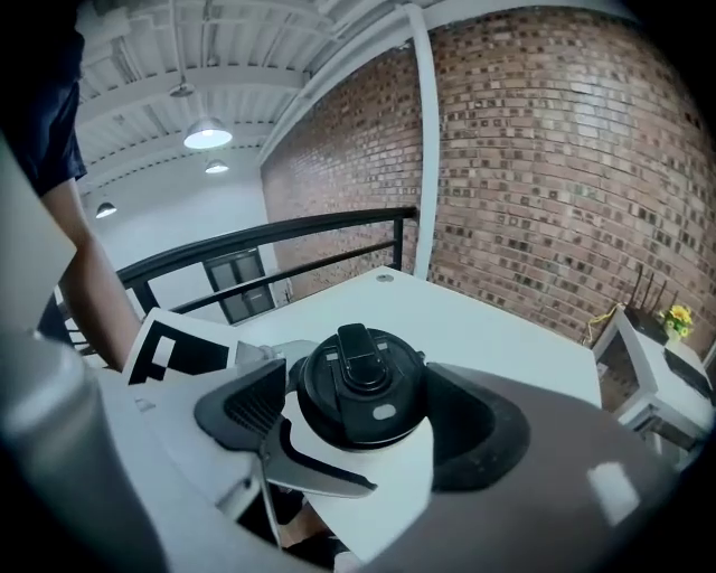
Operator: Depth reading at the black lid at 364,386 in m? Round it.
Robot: 0.1 m.
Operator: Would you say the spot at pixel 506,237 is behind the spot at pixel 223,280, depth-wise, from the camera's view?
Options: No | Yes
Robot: No
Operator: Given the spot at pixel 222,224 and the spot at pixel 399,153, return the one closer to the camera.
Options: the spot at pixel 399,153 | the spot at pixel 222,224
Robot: the spot at pixel 399,153
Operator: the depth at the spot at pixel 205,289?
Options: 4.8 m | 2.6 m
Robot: 2.6 m
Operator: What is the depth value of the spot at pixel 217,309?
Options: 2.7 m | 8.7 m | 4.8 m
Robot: 2.7 m
